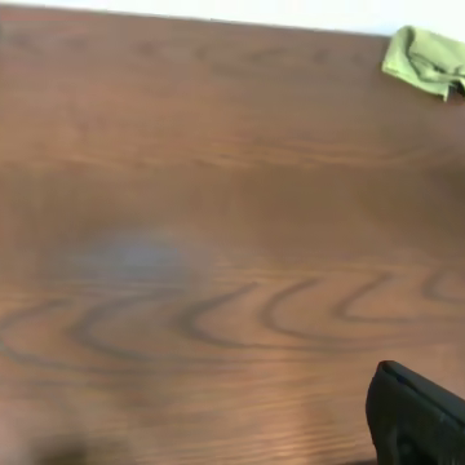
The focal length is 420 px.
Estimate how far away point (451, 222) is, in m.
0.616
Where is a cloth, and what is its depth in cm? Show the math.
Pixel: (437, 63)
Endpoints: (430, 92), (450, 39)
Span in pixels = sqrt((450 - 430)**2 + (92 - 39)**2) = 57 px
Real span ~ 9.9 cm
Distance from the camera = focal length * real span / span in pixels = 420 * 9.9 / 57 = 72.9 cm
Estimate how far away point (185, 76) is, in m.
0.672
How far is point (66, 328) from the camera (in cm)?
43.2
